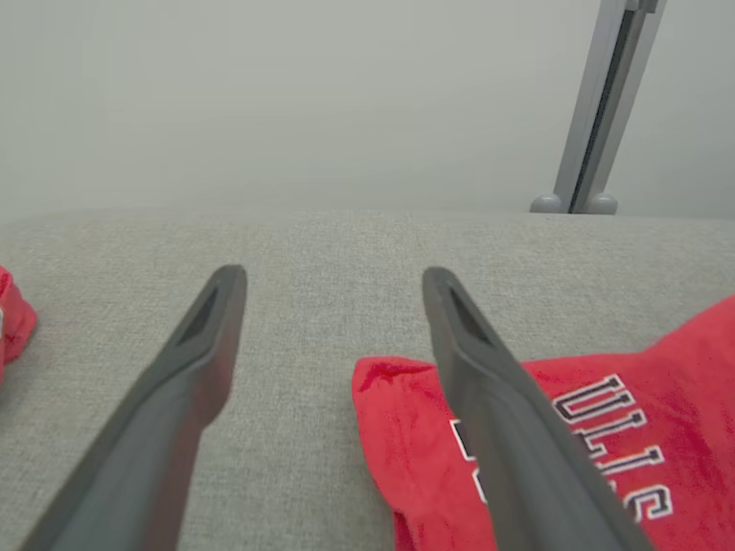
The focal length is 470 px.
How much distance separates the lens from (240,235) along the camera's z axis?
311mm

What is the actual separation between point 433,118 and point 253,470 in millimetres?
501

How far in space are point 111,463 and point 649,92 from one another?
2.201 ft

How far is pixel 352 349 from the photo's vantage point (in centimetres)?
22.1

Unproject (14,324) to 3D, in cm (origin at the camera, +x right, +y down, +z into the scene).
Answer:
(-17.2, 2.4, 22.1)

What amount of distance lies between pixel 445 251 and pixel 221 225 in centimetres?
15.4

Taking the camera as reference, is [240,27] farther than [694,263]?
Yes

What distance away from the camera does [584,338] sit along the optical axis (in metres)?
0.226

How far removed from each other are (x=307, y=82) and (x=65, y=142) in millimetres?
343

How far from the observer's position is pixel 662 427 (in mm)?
158

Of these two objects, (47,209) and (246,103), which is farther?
(47,209)

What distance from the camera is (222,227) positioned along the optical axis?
32.1 cm

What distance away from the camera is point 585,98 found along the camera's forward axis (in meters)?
0.565

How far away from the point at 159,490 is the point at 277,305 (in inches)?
7.37

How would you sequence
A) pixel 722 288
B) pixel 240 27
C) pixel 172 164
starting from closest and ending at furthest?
pixel 722 288 → pixel 240 27 → pixel 172 164

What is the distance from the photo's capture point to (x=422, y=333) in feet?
0.752

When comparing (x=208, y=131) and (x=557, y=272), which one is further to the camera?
(x=208, y=131)

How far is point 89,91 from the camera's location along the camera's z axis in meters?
0.561

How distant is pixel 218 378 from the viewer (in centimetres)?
8.1

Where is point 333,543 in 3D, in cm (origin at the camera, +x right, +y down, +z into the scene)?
(-1.1, 8.6, 15.4)

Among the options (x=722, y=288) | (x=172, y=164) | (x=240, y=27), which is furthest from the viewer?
(x=172, y=164)

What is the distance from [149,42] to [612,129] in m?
0.583

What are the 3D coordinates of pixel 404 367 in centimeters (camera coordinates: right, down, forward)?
(1.5, 3.7, 19.1)
